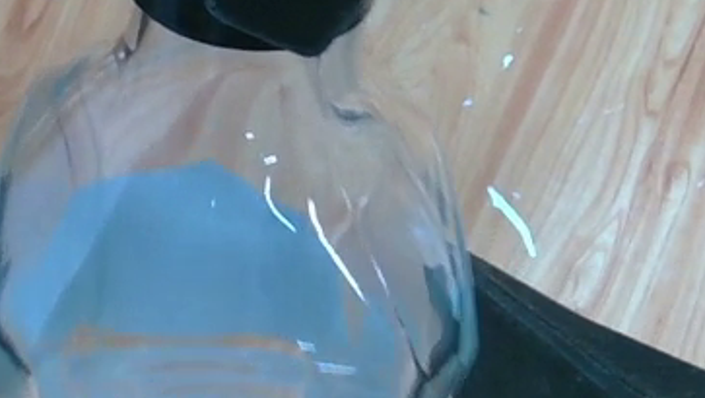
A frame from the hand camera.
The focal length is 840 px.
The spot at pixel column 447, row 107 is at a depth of thirty-eight centimetres.
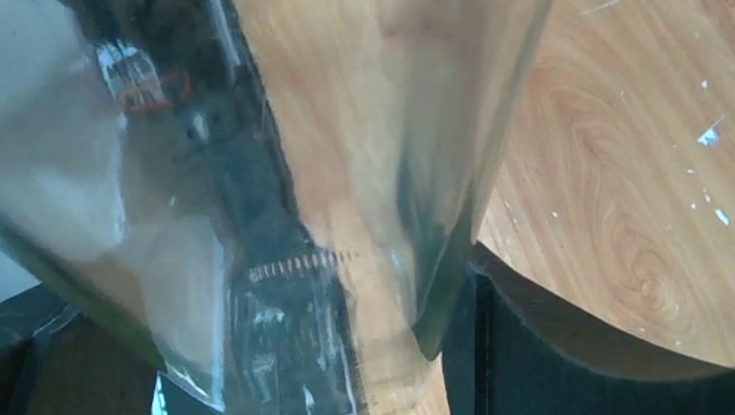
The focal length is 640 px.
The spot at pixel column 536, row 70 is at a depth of thirty-seven centimetres.
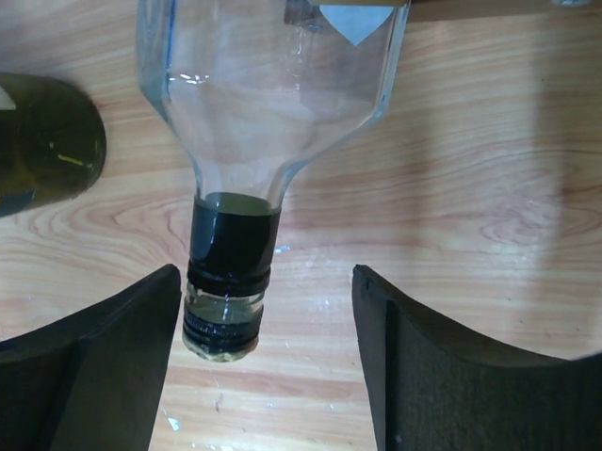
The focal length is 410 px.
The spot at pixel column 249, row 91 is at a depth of ten centimetres.
